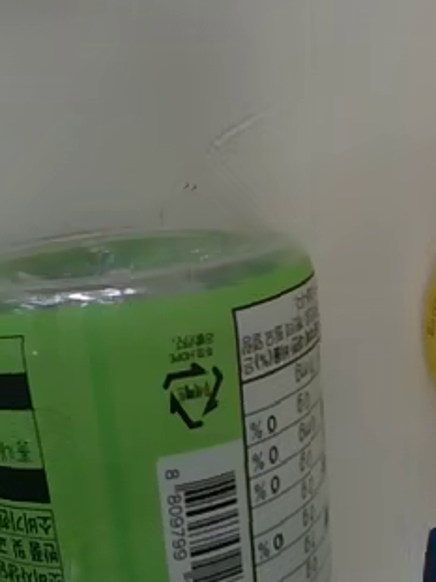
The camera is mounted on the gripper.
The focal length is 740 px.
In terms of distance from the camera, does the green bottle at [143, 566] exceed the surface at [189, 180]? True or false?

False

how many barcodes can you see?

One

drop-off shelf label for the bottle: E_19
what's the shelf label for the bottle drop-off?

E_19

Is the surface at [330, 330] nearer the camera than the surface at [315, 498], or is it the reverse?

surface at [315, 498]

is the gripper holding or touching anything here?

No gripper fingers are visible, and nothing can be seen being held.

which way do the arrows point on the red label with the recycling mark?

The label with the recycling mark is green, not red.

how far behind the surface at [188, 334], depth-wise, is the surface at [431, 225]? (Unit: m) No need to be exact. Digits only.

0.09

